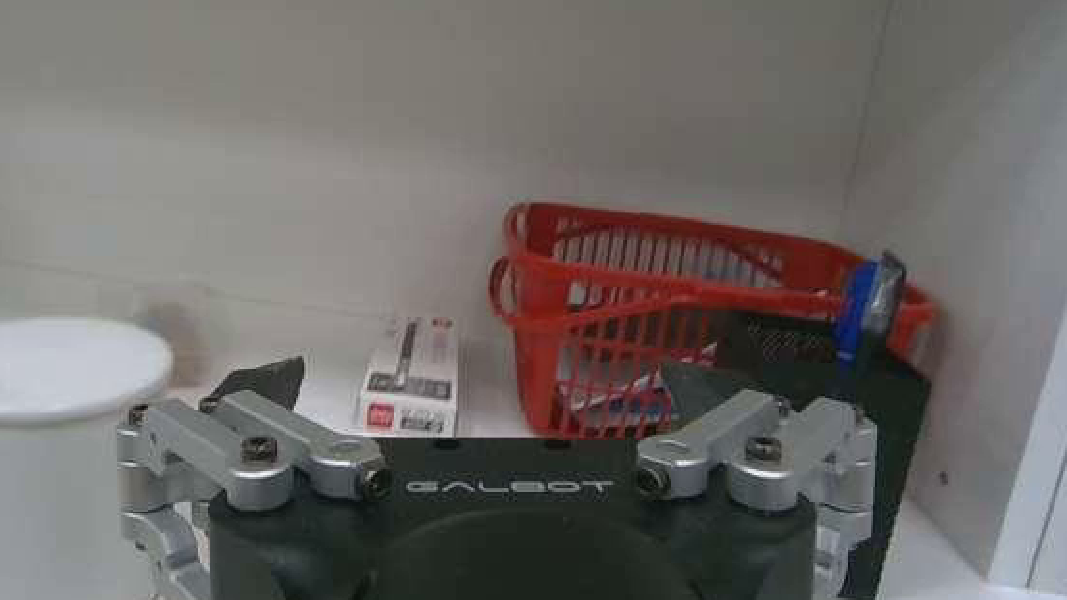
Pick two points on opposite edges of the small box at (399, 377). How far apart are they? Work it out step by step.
Physical span ~ 5.9 cm
Edges: (364, 377), (458, 377)
Apparent span = 458 - 364 = 94 px
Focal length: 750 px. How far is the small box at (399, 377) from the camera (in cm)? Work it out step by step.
Distance = focal length * physical span / apparent span = 750 * 5.9 / 94 = 47.1 cm
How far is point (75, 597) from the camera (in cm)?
25.9
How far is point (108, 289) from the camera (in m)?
0.61
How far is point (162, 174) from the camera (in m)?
0.61
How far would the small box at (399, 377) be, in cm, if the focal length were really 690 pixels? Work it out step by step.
Distance = focal length * physical span / apparent span = 690 * 5.9 / 94 = 43.3 cm
